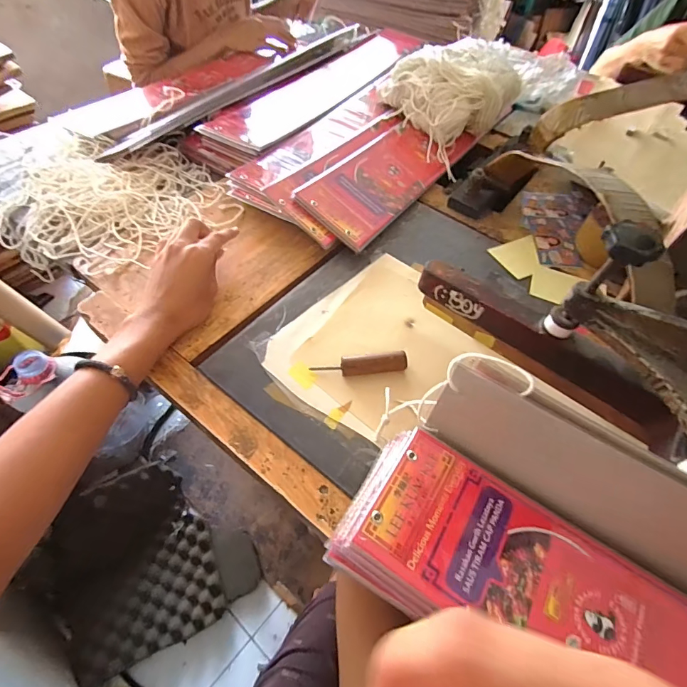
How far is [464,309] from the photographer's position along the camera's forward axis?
37.3 cm

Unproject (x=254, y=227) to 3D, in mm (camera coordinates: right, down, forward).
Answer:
(-119, -156, 531)

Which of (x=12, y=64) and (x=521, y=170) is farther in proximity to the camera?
(x=12, y=64)

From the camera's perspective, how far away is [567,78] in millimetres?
752

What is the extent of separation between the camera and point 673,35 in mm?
846

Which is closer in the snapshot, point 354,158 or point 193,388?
point 193,388

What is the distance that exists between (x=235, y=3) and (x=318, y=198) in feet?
2.442

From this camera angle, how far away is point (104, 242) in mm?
493

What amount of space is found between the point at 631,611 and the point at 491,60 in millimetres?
762

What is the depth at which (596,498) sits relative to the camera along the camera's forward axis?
1.405 feet

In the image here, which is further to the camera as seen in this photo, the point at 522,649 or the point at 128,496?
the point at 128,496

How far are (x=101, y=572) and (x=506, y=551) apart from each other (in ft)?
3.540

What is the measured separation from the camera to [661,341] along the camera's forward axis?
0.282 meters

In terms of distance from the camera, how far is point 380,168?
0.574 metres

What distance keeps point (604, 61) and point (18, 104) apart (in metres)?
1.663

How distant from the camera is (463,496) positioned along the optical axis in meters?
0.309

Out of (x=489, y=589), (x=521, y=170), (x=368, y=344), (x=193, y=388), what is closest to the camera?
(x=489, y=589)

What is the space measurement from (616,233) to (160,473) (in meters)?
1.139

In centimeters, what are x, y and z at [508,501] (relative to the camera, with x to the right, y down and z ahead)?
(12.9, 12.4, 31.1)

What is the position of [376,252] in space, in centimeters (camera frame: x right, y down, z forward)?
(4.3, -11.8, 51.0)

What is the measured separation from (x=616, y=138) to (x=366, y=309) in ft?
2.252

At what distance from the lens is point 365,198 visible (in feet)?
1.745

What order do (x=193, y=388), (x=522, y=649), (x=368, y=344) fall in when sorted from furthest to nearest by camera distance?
1. (x=368, y=344)
2. (x=193, y=388)
3. (x=522, y=649)
